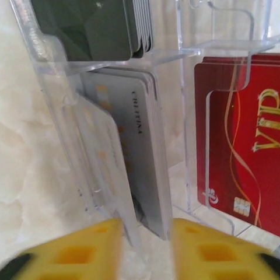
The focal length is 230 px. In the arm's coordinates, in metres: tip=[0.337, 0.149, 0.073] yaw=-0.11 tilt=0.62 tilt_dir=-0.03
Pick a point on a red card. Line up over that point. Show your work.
Red card: at (256, 146)
Spot straight below the gripper: (95, 176)
Gap right in the picture ≈ 0.050 m
Gap up in the picture ≈ 0.028 m
Picture right, in the arm's axes = (cos(yaw), sin(yaw)) = (cos(-0.11), sin(-0.11)) = (0.994, -0.110)
Picture up, in the arm's axes = (-sin(yaw), cos(yaw)) = (0.110, 0.994)
Move = gap right * picture right + gap up * picture up = 0.050 * (0.994, -0.110) + 0.028 * (0.110, 0.994) = (0.053, 0.022) m
Target = tip + move = (0.337, 0.149) + (0.053, 0.022) = (0.390, 0.171) m
Distance to move = sqrt(0.053^2 + 0.022^2) = 0.057 m
Lined up already (within 0.02 m)? 0.057 >= 0.02, so no
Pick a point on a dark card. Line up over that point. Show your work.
Dark card: at (87, 29)
Spot straight below the gripper: (95, 176)
Gap right in the picture ≈ -0.007 m
Gap up in the picture ≈ 0.074 m
Picture right, in the arm's axes = (cos(yaw), sin(yaw)) = (cos(-0.11), sin(-0.11)) = (0.994, -0.110)
Picture up, in the arm's axes = (-sin(yaw), cos(yaw)) = (0.110, 0.994)
Move = gap right * picture right + gap up * picture up = -0.007 * (0.994, -0.110) + 0.074 * (0.110, 0.994) = (0.001, 0.074) m
Target = tip + move = (0.337, 0.149) + (0.001, 0.074) = (0.338, 0.223) m
Distance to move = sqrt(0.001^2 + 0.074^2) = 0.074 m
Lined up already (within 0.02 m)? 0.074 >= 0.02, so no
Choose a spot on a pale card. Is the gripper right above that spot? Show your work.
Pale card: at (145, 152)
Spot straight below the gripper: (95, 176)
Gap right in the picture ≈ 0.008 m
Gap up in the picture ≈ 0.028 m
Picture right, in the arm's axes = (cos(yaw), sin(yaw)) = (cos(-0.11), sin(-0.11)) = (0.994, -0.110)
Picture up, in the arm's axes = (-sin(yaw), cos(yaw)) = (0.110, 0.994)
Move = gap right * picture right + gap up * picture up = 0.008 * (0.994, -0.110) + 0.028 * (0.110, 0.994) = (0.011, 0.027) m
Target = tip + move = (0.337, 0.149) + (0.011, 0.027) = (0.348, 0.176) m
Distance to move = sqrt(0.011^2 + 0.027^2) = 0.029 m
Lined up (within 0.02 m)? 0.029 >= 0.02, so no
